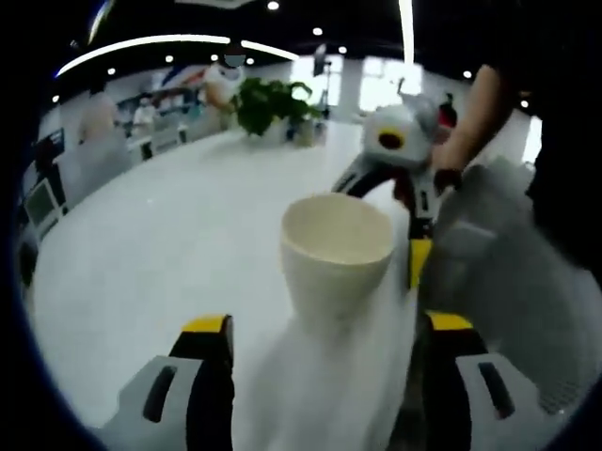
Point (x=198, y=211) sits 33 cm from the camera.
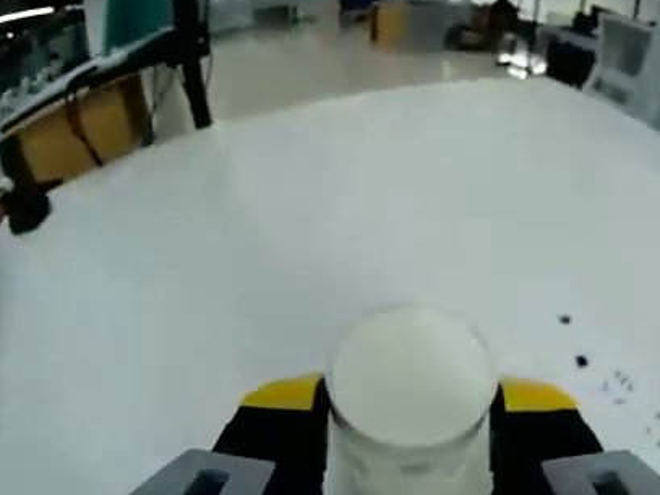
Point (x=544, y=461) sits 6 cm from the camera.
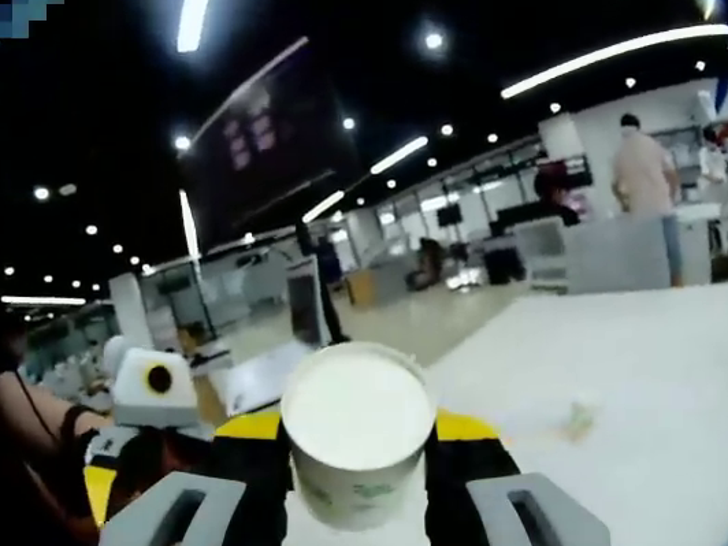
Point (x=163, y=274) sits 573 cm from the camera.
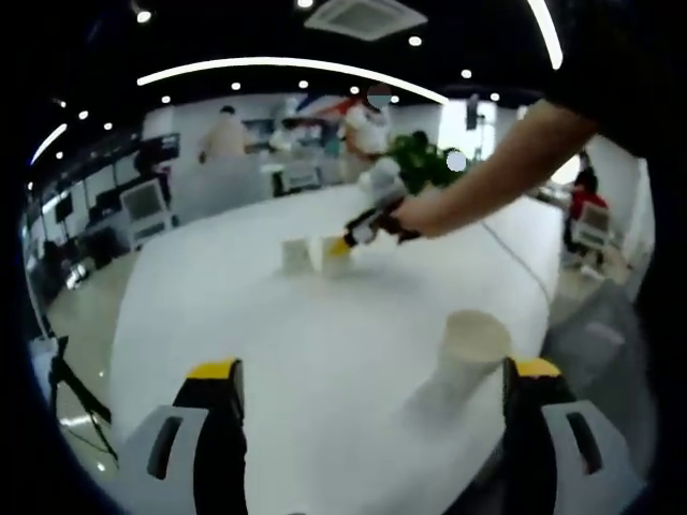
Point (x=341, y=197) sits 107 cm from the camera.
